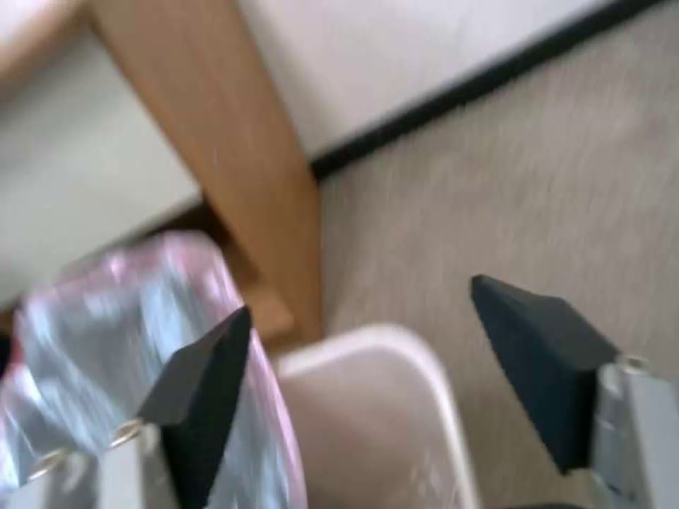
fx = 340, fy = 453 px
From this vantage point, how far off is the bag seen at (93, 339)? Approximately 23.5 centimetres.
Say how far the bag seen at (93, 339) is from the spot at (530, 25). About 75.8 centimetres, straight-line.
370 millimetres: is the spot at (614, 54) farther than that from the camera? Yes.
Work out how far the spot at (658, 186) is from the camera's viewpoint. Somewhere near 49.4 centimetres.
